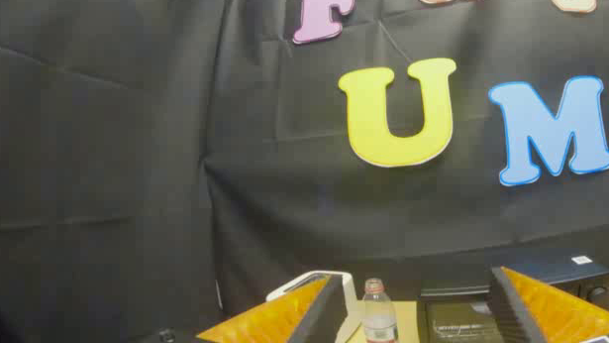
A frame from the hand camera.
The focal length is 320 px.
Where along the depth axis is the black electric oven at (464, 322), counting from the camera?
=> about 47.3 cm
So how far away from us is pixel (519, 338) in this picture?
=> about 8.1 cm
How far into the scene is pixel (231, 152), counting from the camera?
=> about 108.2 cm
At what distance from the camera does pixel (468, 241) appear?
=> about 78.1 cm
